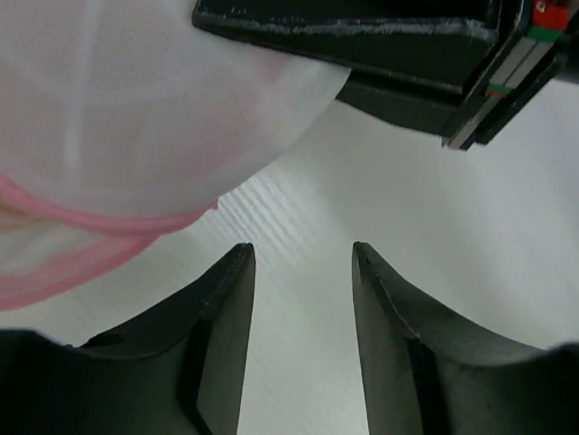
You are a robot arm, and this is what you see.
what is the distance from camera to point (x=333, y=71) minus the distance to point (x=23, y=339)
9.4 cm.
What's the z-distance of the bag near (x=94, y=90) from the camera?
12.7 cm.
Distance, point (x=23, y=339) to the bag near (x=94, y=90)?
10.7 cm.
How far back from the lens is point (x=0, y=158)?
13.1 cm.
Could you check if point (x=192, y=380) is closer to the camera than 20 cm?
Yes.
What's the camera's distance to point (x=387, y=18)?
12.0 cm.
Give me the depth of point (x=127, y=159).
13.2 cm.
